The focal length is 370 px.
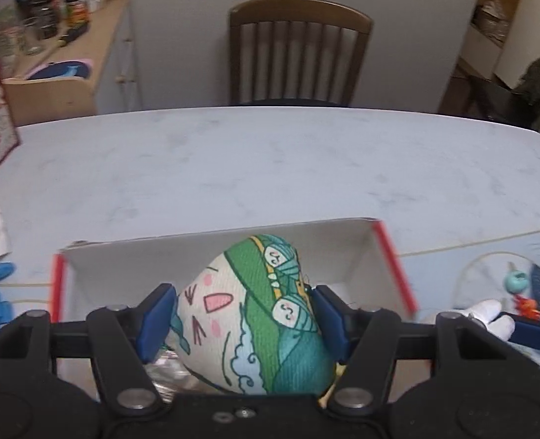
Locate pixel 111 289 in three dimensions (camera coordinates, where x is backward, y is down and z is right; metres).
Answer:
(-0.309, 0.064, -0.143)

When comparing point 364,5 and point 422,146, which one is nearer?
point 422,146

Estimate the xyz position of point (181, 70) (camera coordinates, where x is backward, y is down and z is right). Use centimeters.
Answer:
(-112.3, -49.1, -28.7)

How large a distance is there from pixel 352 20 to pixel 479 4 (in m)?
2.24

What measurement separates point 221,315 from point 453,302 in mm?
357

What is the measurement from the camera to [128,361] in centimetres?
7.1

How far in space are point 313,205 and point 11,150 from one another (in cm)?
46.0

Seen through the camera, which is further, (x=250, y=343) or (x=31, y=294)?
(x=31, y=294)

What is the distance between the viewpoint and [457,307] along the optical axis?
38.4 centimetres

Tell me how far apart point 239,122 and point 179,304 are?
17.87 inches

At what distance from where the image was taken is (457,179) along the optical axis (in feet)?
1.74

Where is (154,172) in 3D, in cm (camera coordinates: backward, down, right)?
(-46.7, -6.2, -15.2)

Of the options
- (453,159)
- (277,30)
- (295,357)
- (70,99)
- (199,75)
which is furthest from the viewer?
(199,75)

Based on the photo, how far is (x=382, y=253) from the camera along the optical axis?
0.987 ft

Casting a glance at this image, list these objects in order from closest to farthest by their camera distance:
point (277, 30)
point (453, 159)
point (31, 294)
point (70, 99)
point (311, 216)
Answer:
point (31, 294) < point (311, 216) < point (70, 99) < point (453, 159) < point (277, 30)

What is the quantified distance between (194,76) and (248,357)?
1.18 metres

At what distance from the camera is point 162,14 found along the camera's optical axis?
3.130 ft

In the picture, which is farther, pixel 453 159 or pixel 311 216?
pixel 453 159

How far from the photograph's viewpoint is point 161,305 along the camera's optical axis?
0.12 meters

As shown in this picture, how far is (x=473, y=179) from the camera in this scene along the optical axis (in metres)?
0.54

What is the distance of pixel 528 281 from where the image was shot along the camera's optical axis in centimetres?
41.5

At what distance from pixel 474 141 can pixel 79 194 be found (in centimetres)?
66.6

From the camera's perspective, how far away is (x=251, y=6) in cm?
89.3
